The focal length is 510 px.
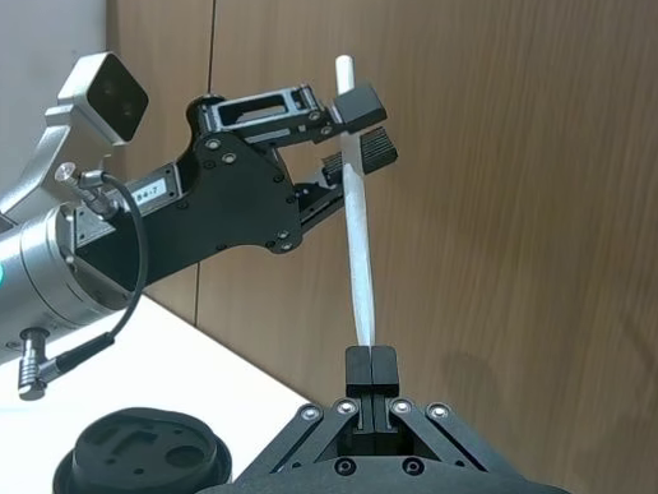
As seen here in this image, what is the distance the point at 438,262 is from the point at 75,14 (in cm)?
77.2

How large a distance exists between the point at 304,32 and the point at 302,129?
1.061 feet

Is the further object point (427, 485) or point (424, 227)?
point (424, 227)

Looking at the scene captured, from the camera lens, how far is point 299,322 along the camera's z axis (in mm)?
540

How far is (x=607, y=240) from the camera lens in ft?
1.019

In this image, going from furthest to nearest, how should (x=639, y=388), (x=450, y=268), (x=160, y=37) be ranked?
(x=160, y=37) → (x=450, y=268) → (x=639, y=388)

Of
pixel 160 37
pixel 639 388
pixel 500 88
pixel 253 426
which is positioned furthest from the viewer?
pixel 160 37

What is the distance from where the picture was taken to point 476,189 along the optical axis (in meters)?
0.376

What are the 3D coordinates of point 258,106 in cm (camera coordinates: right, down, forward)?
(-3.2, -6.3, 22.6)

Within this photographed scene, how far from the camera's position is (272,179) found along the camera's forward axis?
23.5 centimetres

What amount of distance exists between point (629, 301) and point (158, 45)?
2.261ft

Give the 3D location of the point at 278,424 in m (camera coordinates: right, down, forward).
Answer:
(-0.049, 0.172, 0.488)

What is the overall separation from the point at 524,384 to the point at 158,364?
40.7 cm

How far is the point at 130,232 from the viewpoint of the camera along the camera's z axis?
23.8 centimetres

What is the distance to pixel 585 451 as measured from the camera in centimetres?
32.9

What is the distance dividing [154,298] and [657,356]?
690 millimetres

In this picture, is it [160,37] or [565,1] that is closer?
[565,1]

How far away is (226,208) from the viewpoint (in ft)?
0.787

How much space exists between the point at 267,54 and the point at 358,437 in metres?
0.488

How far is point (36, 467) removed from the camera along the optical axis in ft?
1.275

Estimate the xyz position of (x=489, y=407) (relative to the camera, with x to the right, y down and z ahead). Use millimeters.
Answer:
(122, 122, 380)

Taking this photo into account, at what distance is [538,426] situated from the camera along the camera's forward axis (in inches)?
13.86

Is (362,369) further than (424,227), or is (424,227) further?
(424,227)
